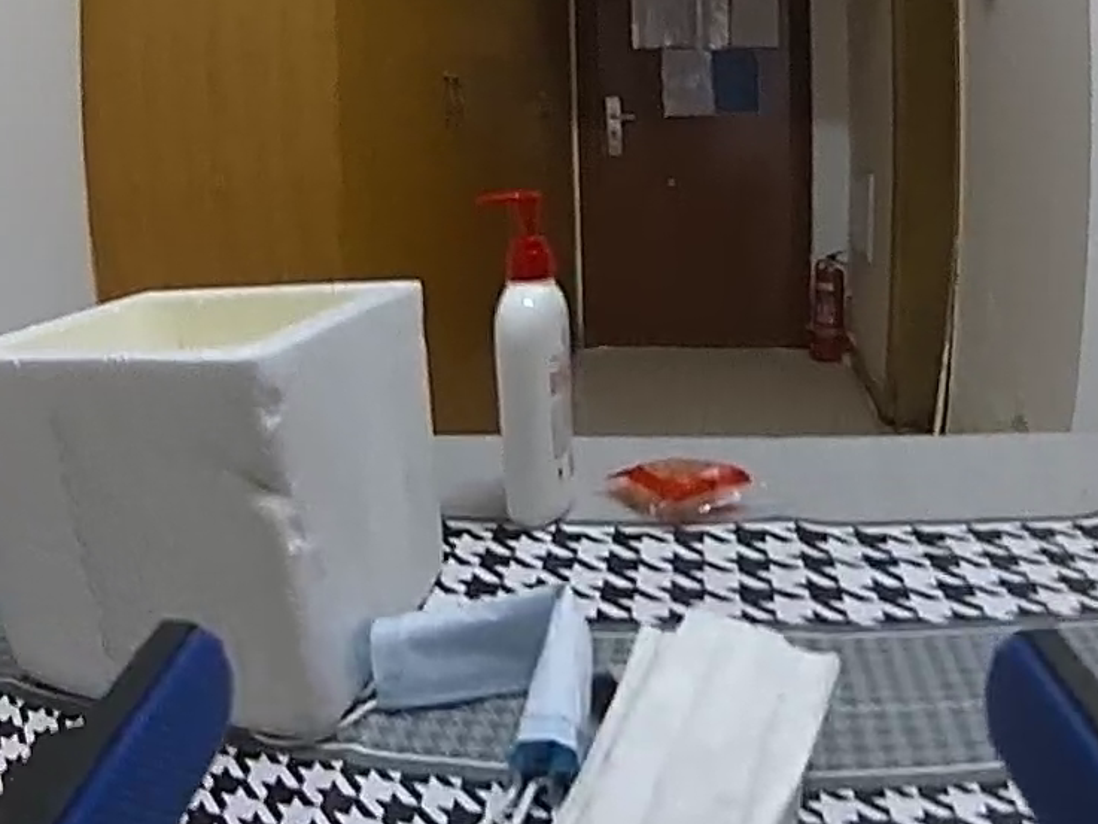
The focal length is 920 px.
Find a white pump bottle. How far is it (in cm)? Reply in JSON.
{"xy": [532, 397], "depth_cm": 52.9}
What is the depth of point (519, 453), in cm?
53.8
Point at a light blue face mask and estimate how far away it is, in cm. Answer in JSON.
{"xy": [464, 650], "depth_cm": 36.9}
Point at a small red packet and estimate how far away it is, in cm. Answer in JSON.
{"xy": [681, 485], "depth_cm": 54.8}
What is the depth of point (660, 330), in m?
4.132
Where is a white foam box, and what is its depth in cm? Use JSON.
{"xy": [197, 485], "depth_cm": 31.0}
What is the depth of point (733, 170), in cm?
392.7
